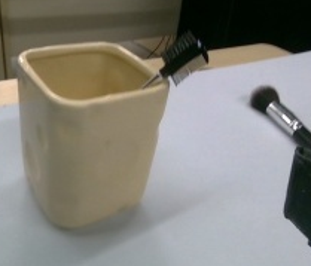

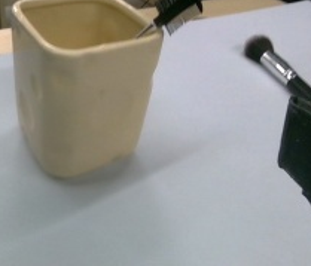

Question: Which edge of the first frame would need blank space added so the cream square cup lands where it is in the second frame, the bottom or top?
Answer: bottom

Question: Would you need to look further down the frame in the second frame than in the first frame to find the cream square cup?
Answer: no

